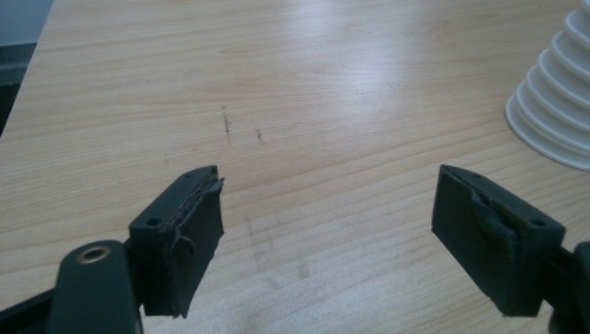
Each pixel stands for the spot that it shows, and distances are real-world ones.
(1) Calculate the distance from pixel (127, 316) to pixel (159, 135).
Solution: Around 18.3 cm
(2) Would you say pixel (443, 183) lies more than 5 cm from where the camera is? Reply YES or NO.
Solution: YES
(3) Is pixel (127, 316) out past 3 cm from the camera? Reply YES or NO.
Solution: YES
